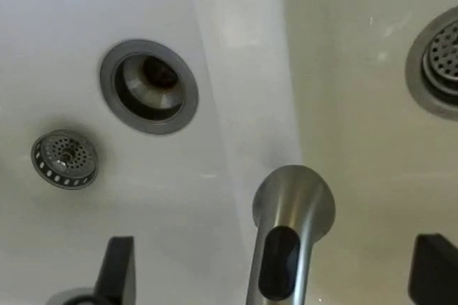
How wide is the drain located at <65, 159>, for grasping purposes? Around 8.4 cm across.
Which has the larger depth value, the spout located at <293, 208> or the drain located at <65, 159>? The drain lies farther out.
